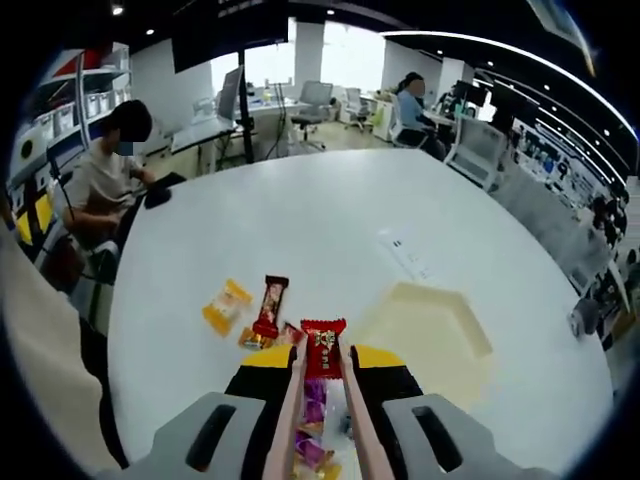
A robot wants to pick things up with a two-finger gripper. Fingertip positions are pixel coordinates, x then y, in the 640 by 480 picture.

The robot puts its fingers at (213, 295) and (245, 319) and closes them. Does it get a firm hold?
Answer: Yes

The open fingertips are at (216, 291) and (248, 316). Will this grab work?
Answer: Yes

